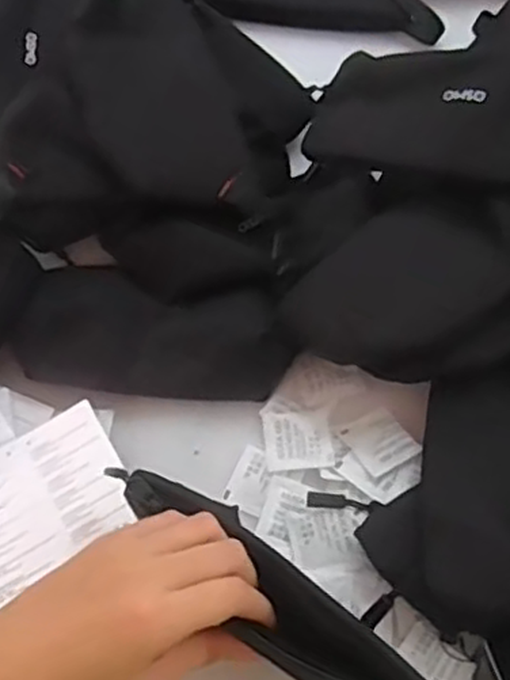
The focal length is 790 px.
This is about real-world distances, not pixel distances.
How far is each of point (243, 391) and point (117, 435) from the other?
3.31 inches

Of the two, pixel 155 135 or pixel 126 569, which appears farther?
pixel 155 135

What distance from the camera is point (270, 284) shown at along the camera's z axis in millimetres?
503

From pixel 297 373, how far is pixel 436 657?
0.632ft

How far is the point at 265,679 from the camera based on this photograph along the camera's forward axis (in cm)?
45.5

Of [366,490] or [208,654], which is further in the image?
[366,490]

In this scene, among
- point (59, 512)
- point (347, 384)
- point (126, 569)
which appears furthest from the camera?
point (347, 384)

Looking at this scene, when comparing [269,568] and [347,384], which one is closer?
[269,568]

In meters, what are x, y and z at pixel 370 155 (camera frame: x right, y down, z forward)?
(0.078, -0.124, 0.528)

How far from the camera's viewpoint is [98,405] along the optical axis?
0.508 metres

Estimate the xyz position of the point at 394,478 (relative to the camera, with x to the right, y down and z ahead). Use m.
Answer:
(0.086, 0.086, 0.487)

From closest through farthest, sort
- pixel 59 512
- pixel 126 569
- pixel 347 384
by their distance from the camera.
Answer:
pixel 126 569 → pixel 59 512 → pixel 347 384

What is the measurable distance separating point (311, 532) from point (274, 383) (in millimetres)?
99

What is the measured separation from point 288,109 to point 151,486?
308 mm

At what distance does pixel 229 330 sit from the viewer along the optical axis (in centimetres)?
48.4

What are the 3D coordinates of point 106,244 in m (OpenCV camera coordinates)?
(-0.102, -0.065, 0.548)

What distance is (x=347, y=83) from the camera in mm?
526

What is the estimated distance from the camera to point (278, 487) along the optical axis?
1.602 ft

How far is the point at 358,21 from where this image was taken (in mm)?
662

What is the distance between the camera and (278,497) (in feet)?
1.592

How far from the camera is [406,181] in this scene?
0.522m

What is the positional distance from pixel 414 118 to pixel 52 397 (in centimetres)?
29.9

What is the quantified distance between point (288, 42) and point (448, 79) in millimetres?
181
